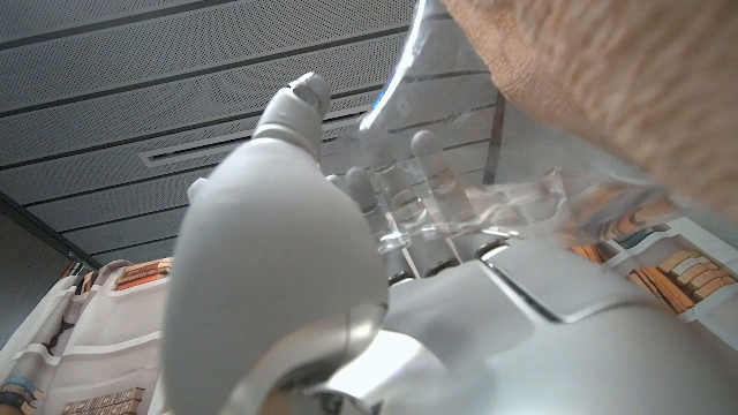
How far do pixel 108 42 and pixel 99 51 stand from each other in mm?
57

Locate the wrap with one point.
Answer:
(600, 81)

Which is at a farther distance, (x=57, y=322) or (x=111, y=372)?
(x=57, y=322)

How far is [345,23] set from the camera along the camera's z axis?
1049mm

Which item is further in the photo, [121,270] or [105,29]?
[105,29]

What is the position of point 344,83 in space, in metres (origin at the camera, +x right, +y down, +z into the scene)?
(-0.090, -0.558, 1.196)

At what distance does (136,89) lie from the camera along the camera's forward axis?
110.2 cm

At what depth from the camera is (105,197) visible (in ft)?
4.532

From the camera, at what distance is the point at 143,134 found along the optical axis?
1.218 meters

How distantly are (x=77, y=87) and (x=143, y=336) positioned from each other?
3.680ft

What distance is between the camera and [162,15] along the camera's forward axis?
38.12 inches

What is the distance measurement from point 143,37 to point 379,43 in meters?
0.934

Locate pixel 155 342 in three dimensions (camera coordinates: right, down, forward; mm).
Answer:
(-464, 264, 571)

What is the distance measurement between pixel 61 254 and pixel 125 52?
3.983 feet

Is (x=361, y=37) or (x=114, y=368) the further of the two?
(x=361, y=37)

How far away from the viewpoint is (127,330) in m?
0.600

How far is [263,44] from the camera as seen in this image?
3.497ft

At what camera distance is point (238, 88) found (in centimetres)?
115.6
